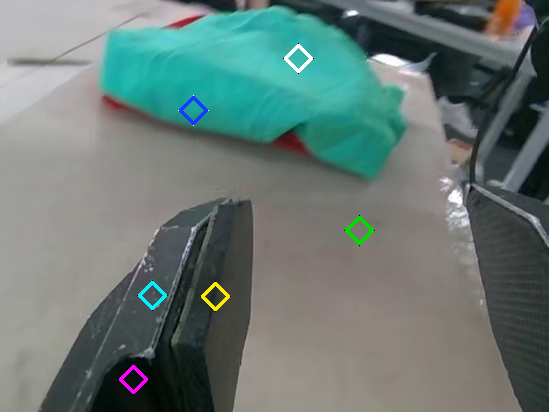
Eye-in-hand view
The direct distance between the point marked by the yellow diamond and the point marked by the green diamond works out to 275 mm.
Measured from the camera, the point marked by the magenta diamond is 58 mm away.
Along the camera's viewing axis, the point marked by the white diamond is 420 mm out.
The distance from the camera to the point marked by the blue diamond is 351 mm.
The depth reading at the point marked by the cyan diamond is 64 mm.
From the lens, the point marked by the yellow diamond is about 66 mm away.
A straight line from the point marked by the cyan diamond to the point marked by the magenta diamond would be 11 mm long.
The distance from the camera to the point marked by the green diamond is 332 mm.
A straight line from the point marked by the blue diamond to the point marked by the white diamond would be 124 mm long.
